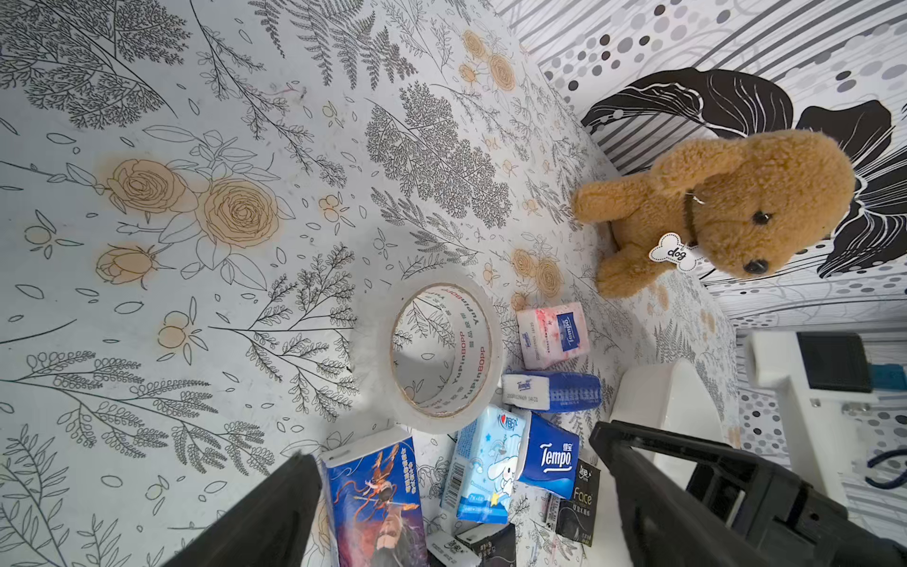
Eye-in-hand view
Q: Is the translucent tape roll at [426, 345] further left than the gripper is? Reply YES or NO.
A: YES
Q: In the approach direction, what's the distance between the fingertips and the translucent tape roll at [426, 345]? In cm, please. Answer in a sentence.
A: Along the tool axis, the translucent tape roll at [426, 345] sits beyond the tool tip by 14.0cm.
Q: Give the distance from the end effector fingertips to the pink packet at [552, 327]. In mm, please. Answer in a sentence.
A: The Euclidean distance from the gripper fingertips to the pink packet at [552, 327] is 221mm.
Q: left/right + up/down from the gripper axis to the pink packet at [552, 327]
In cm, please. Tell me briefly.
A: Go 8.7cm to the right and 7.9cm down.
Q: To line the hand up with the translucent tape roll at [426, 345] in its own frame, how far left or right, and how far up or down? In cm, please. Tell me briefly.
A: Shift 2.5cm to the left and 6.4cm down.
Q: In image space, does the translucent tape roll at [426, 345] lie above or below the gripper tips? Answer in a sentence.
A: The translucent tape roll at [426, 345] appears above the gripper tips in the picture.
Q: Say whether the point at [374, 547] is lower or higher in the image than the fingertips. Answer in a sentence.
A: The point at [374, 547] is lower in the image.
